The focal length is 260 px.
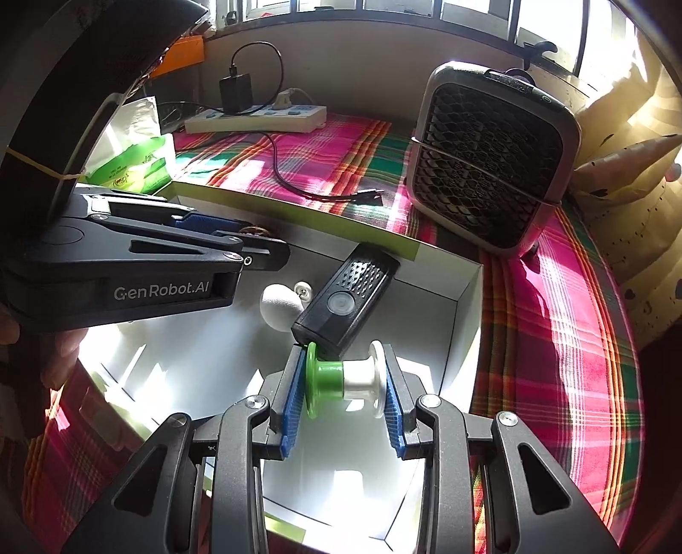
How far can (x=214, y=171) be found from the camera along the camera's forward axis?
24.8cm

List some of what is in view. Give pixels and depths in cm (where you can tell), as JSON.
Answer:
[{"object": "spool", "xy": [345, 377], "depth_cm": 9.9}, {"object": "small white knob", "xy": [304, 290]}]

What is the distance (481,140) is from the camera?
130 millimetres

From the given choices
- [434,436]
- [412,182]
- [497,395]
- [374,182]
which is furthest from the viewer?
[374,182]

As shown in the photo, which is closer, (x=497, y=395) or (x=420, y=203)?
(x=497, y=395)

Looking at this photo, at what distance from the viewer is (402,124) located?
1.238 ft

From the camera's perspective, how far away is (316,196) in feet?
0.705

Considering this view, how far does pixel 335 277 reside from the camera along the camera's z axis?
135mm

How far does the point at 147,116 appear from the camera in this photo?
0.661 feet

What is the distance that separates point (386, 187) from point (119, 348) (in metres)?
0.252

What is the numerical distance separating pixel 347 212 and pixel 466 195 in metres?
0.091

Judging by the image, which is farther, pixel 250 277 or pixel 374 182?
pixel 374 182

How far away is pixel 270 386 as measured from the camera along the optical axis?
8.8 cm

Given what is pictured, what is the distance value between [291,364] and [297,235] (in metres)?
0.094

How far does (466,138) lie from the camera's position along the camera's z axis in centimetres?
13.6

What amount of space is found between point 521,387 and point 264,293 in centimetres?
15.6

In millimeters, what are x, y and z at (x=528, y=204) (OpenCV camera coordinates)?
(122, -52, 130)

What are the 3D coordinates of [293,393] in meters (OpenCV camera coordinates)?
(-0.016, 0.037, 0.084)
